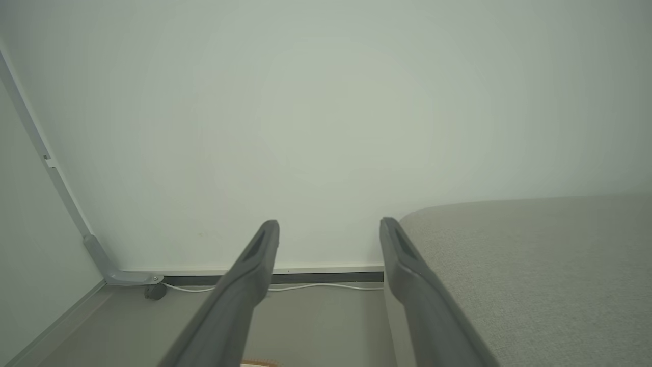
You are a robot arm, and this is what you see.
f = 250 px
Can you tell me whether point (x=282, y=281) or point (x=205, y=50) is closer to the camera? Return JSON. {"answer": "point (x=205, y=50)"}
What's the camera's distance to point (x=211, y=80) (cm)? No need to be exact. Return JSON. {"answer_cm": 61}
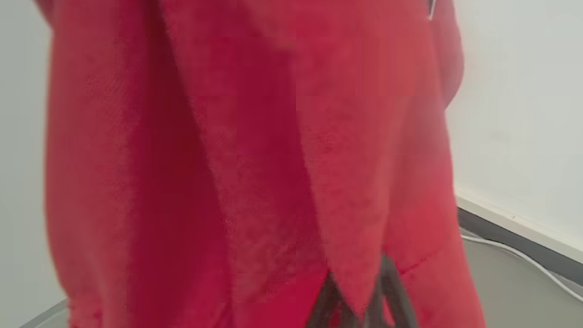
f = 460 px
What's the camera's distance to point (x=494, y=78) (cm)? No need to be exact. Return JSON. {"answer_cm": 67}
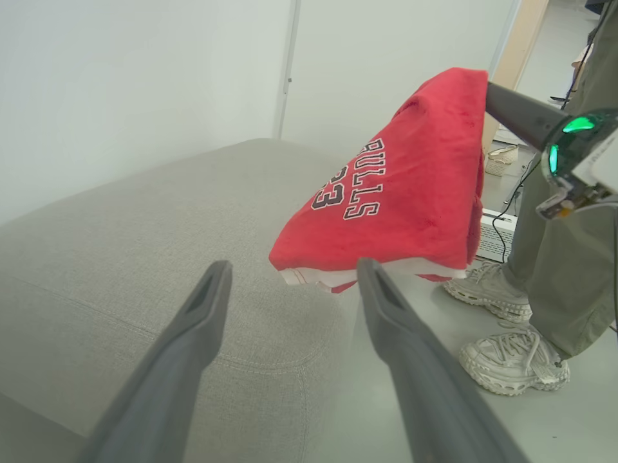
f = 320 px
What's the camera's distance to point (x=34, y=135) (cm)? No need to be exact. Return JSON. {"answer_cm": 59}
